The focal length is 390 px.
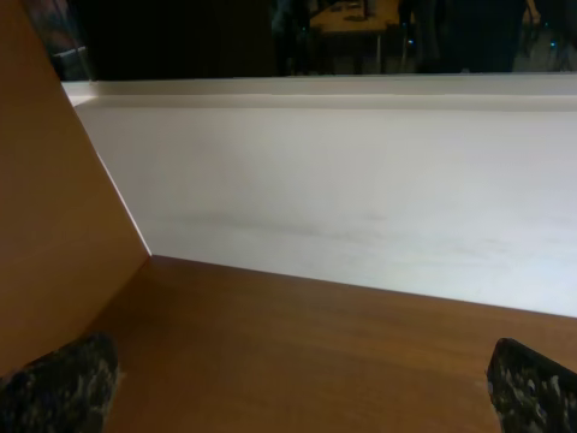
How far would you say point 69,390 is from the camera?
0.254 feet

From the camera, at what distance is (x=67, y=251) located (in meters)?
0.736

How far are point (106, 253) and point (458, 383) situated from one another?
27.48 inches

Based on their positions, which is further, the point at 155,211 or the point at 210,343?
the point at 155,211

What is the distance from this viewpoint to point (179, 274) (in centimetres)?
86.3

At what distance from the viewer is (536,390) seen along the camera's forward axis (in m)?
0.076

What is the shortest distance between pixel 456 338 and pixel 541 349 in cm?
12.9

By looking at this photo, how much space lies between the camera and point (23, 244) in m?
0.659

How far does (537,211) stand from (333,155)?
0.307m

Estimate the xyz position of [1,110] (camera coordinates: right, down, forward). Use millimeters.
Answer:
(-437, -163, 617)

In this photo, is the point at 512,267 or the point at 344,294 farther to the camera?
the point at 344,294

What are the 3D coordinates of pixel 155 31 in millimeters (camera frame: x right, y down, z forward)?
(-271, -379, 814)

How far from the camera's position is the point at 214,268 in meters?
0.864

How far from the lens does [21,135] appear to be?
2.119 ft

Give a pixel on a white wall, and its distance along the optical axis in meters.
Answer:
(406, 206), 0.610 meters

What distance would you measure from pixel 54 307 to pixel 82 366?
2.455 feet

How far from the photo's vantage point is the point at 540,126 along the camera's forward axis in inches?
18.46

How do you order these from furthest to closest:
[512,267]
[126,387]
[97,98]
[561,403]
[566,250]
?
[97,98] → [126,387] → [512,267] → [566,250] → [561,403]
